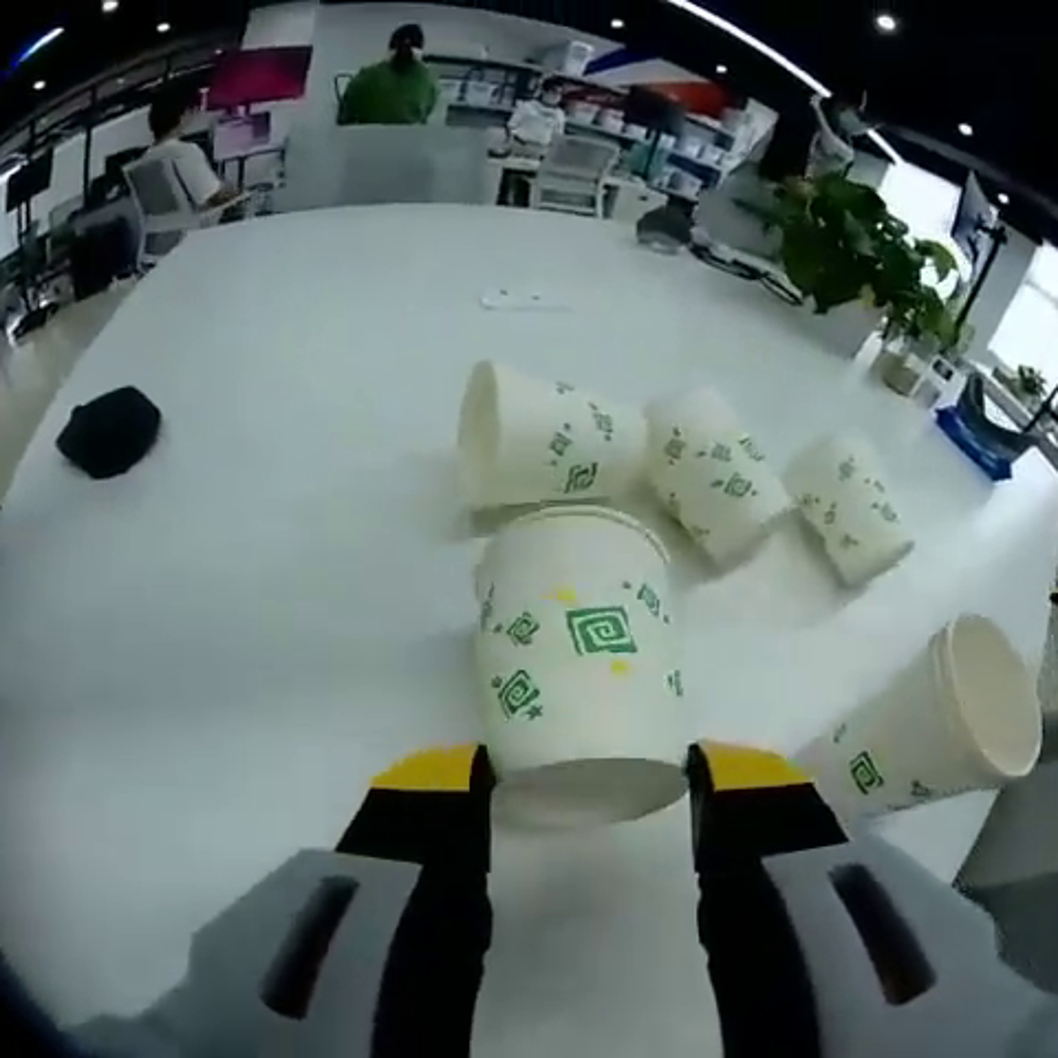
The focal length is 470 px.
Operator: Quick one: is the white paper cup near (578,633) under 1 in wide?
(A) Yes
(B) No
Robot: B
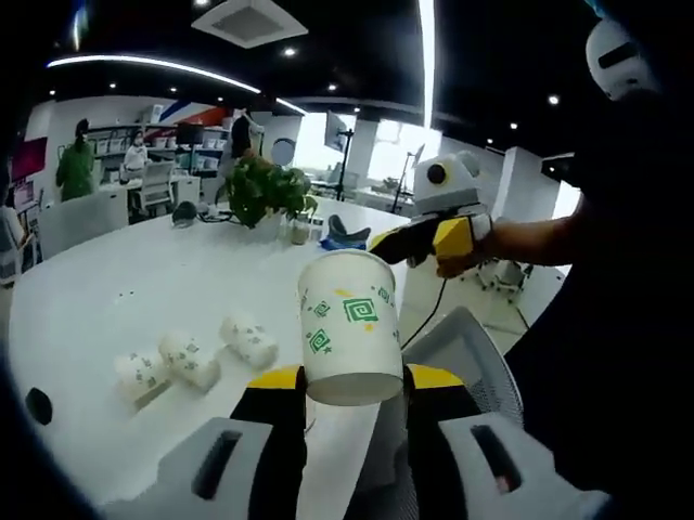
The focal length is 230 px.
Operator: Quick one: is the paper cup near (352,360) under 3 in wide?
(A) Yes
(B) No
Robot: A
